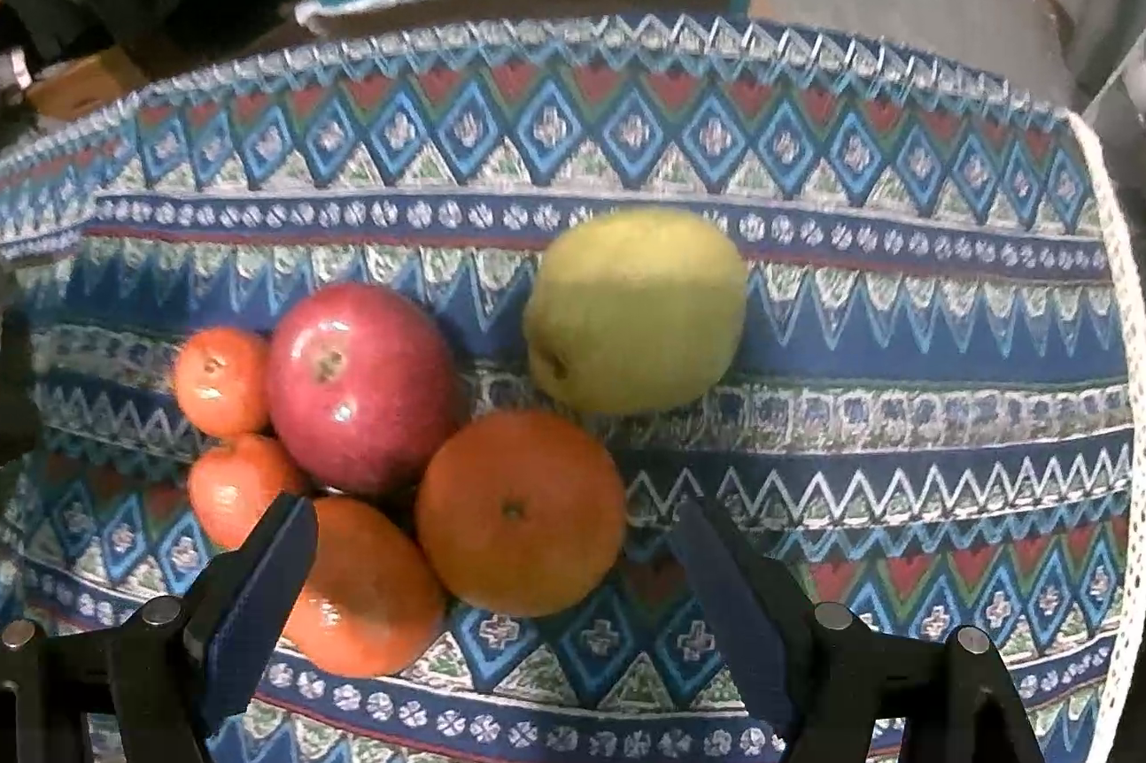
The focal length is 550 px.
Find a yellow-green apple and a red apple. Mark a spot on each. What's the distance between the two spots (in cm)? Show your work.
Yellow-green apple: pixel (638, 309), depth ≈ 15.3 cm
Red apple: pixel (363, 385), depth ≈ 16.4 cm
Offset across the image ≈ 8.4 cm
Depth offset = 16.4 − 15.3 = 1.1 cm
Total distance = √(offset across the image² + depth offset²) = √(8.4² + 1.1²) = 8.5 cm
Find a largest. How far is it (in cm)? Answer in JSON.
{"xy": [518, 510], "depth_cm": 14.8}
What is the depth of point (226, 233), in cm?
24.6
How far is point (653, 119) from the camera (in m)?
0.218
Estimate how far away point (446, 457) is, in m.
0.166
